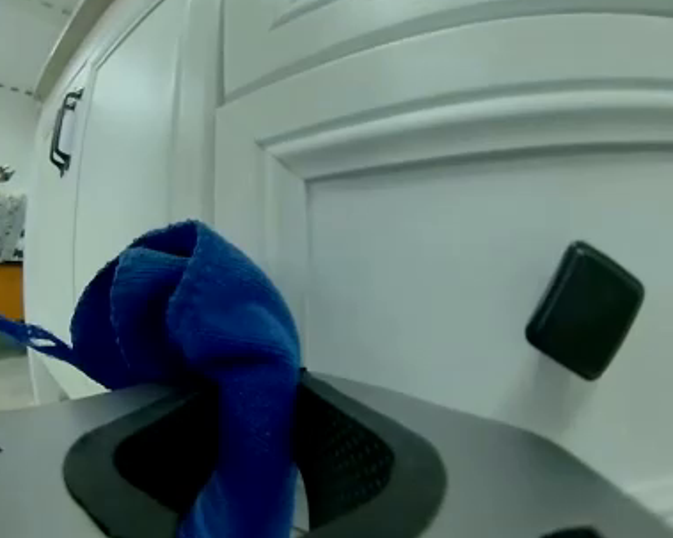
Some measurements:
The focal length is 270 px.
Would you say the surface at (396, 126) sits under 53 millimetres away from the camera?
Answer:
No
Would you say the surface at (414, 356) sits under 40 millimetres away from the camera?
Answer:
No
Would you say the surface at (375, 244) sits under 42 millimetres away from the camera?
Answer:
No
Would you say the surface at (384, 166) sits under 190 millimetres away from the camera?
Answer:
Yes
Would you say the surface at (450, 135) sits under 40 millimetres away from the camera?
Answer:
No
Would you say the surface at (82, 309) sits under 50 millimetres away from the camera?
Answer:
No
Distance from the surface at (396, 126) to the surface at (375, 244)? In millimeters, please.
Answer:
43 millimetres
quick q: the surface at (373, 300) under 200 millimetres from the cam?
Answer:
Yes
